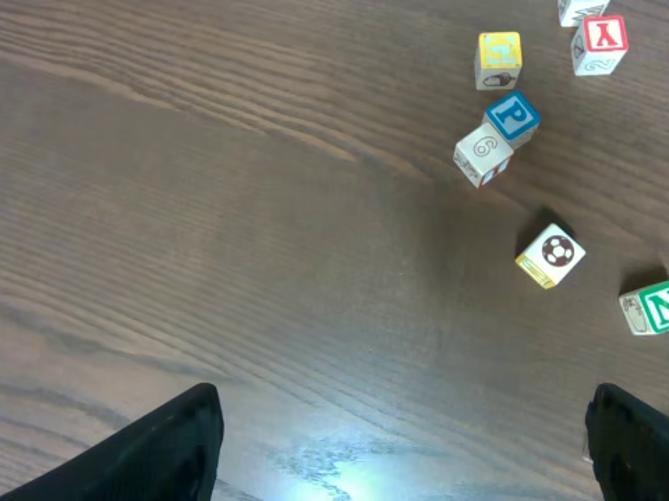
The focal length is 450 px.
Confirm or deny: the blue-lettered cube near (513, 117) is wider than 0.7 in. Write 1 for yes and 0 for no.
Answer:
1
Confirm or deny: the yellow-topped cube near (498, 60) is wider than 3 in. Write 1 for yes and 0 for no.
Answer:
0
